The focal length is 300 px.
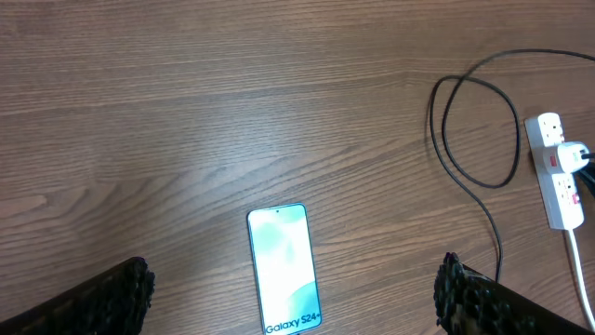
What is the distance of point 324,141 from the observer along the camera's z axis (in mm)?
420

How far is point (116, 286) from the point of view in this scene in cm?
8.1

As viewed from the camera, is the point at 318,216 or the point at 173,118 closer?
the point at 173,118

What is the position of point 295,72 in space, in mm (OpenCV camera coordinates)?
(-4, -132, 417)

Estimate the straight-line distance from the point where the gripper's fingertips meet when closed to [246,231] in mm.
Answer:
290

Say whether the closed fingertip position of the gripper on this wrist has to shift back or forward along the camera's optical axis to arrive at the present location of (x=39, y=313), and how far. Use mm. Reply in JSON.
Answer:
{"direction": "back", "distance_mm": 34}

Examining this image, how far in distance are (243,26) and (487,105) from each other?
16.92 inches

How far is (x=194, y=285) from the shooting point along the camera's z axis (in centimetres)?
35.1

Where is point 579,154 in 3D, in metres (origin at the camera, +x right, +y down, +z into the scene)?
(0.467, -0.022, 0.496)

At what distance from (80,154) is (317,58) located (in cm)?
31.8

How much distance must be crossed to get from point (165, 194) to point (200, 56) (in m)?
0.177

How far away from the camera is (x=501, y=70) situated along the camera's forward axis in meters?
0.542

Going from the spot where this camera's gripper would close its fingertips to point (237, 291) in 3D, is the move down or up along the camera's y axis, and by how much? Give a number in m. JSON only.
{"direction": "down", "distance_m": 0.116}

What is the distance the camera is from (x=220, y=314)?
14.02 inches

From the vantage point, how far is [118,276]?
0.081 meters

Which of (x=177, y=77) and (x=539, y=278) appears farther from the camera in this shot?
(x=539, y=278)

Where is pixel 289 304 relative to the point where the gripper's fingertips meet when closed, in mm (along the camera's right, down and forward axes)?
(-10, 136, 280)

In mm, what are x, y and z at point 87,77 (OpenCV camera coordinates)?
(-237, -102, 338)

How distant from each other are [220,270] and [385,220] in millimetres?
236

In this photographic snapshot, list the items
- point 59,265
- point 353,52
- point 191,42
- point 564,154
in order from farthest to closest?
point 564,154 > point 353,52 > point 191,42 > point 59,265

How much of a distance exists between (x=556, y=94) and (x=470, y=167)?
0.274 m

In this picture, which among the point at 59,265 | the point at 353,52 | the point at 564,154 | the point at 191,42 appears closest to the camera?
the point at 59,265

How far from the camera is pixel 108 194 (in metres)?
0.332

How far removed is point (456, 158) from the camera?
1.608 feet

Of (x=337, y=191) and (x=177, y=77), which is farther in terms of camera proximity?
(x=337, y=191)

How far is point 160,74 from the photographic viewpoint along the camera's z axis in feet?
1.187

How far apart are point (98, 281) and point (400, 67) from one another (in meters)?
0.487
